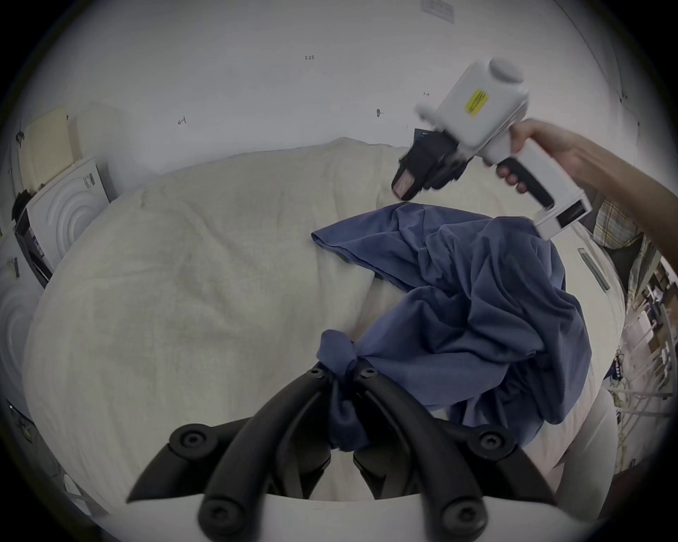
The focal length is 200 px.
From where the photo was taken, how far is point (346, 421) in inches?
3.05

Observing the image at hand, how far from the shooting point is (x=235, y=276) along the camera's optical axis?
0.216 meters

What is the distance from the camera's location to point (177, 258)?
23.2 cm

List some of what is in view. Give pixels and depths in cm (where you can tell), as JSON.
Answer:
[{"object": "blue short-sleeved shirt", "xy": [473, 308]}, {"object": "cream bedcover", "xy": [191, 278], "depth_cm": 20.9}]

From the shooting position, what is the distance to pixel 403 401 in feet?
0.211

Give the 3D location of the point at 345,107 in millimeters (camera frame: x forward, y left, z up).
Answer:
(753, -27, 787)

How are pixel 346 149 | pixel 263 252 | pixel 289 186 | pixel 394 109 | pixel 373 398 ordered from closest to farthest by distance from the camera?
pixel 373 398, pixel 263 252, pixel 289 186, pixel 346 149, pixel 394 109

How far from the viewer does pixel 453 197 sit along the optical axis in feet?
1.293

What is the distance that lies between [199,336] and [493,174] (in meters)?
1.011

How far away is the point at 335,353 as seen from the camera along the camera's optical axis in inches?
4.08

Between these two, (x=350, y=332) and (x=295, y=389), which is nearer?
(x=295, y=389)

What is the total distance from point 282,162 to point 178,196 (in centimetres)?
32.4

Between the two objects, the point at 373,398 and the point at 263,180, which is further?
the point at 263,180

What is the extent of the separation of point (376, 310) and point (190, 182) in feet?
2.161

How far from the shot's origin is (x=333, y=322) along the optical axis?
0.182 meters

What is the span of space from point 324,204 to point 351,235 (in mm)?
111

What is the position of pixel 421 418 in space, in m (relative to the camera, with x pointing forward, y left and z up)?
(0.054, -0.028, -0.051)

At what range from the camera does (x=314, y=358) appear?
0.157 meters
